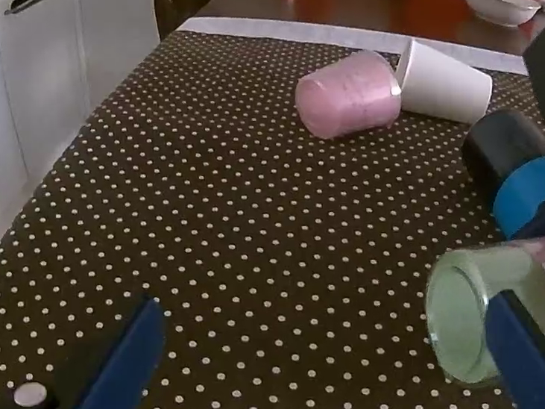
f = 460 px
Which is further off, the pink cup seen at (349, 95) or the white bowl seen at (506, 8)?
white bowl
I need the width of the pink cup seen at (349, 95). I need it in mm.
60
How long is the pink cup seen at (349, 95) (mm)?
87
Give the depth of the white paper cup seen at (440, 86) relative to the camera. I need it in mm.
414
